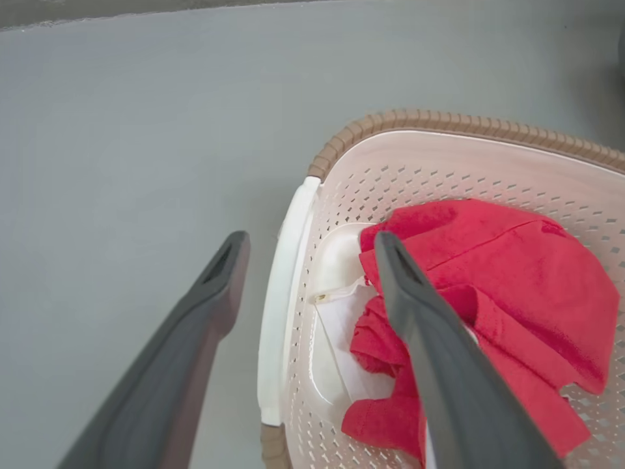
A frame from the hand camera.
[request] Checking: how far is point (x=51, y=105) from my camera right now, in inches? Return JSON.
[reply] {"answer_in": 11.6}
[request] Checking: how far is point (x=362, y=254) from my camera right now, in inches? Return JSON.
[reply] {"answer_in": 9.9}
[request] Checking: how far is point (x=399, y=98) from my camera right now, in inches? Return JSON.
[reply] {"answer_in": 14.6}
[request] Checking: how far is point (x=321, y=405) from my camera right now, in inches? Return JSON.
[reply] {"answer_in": 9.7}
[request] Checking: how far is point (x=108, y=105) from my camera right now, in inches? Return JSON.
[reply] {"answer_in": 12.0}
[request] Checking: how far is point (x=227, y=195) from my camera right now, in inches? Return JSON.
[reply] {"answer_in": 11.9}
